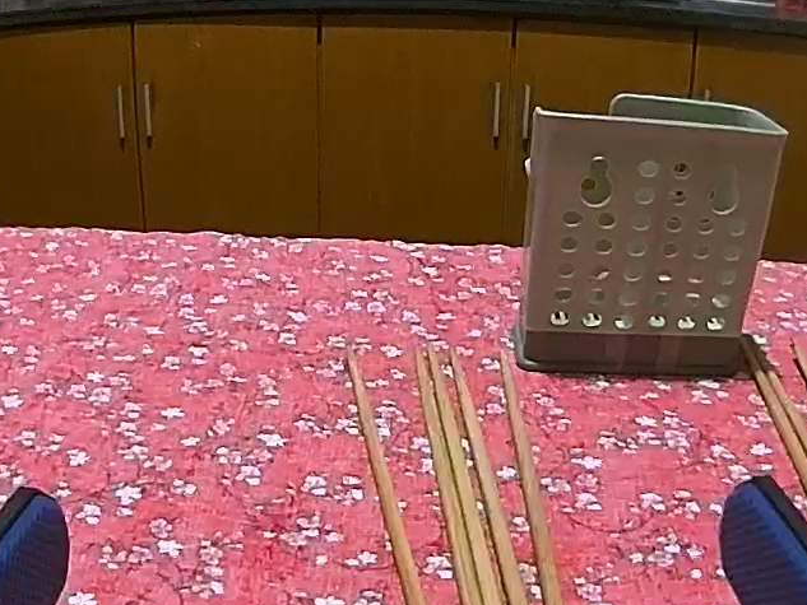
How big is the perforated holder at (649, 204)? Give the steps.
Physical size: about 15.6 cm
Edges: (644, 373), (660, 97)
Apparent size = sqrt((660 - 644)^2 + (373 - 97)^2) = 276 px
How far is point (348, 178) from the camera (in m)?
1.586
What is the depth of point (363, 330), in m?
0.466
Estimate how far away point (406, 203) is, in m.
1.605
